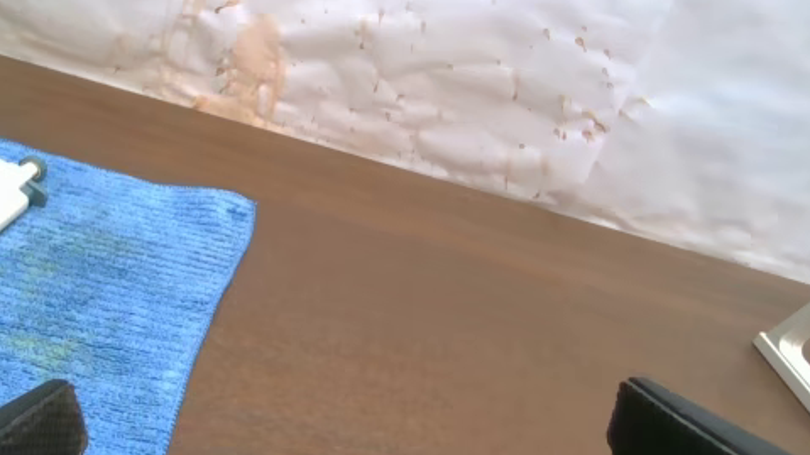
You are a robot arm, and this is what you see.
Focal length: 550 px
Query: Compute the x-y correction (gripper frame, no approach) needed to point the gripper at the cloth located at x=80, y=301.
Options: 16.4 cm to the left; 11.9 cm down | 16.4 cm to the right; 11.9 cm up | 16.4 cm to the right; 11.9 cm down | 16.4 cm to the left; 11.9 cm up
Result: 16.4 cm to the left; 11.9 cm down
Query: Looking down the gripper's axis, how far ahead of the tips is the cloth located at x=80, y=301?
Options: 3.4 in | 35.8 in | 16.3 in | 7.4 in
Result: 7.4 in
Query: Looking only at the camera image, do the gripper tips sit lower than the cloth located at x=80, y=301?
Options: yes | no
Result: yes
